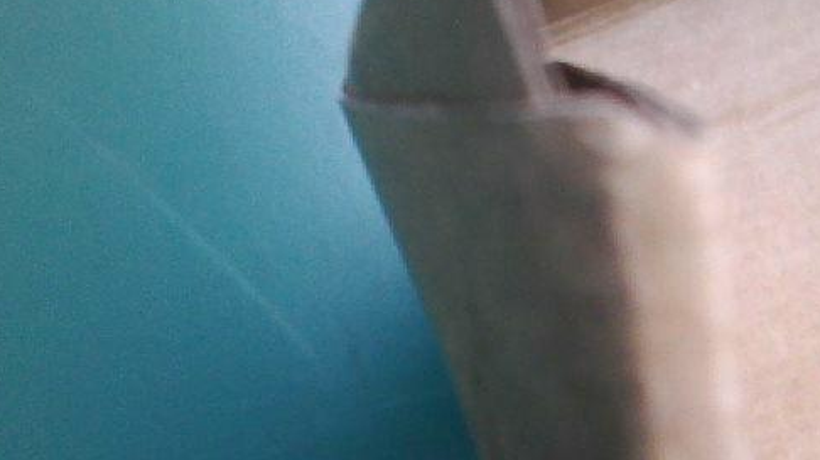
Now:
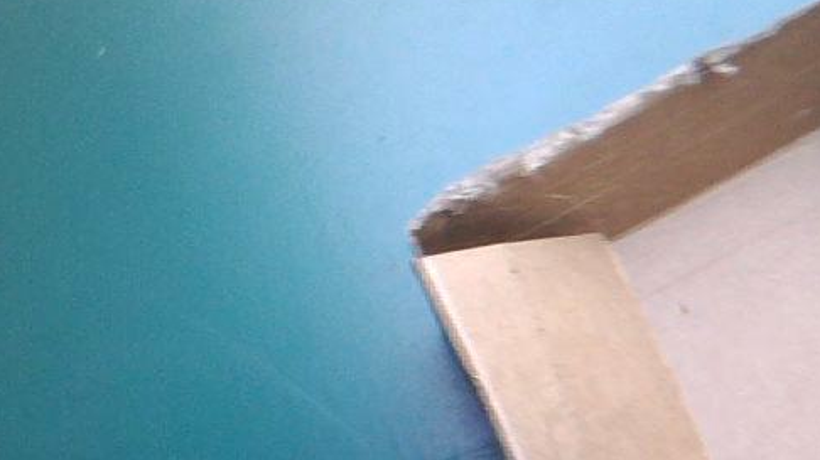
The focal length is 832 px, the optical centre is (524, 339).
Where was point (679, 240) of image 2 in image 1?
out of view
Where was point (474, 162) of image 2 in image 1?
out of view
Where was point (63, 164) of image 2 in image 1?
out of view
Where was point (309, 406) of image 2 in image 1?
[216, 275]
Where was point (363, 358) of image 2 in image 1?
[318, 206]
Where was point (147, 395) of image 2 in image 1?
out of view
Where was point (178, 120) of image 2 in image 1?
out of view
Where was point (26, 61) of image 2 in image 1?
out of view
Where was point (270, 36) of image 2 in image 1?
out of view
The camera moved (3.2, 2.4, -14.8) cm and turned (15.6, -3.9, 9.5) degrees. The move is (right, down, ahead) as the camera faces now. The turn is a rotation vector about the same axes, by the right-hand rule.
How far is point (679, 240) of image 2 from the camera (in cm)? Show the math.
Match in image 1: out of view, so can't triangulate
Depth ≈ 36.4 cm
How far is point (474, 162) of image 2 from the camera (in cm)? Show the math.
Match in image 1: out of view, so can't triangulate
Depth ≈ 37.7 cm
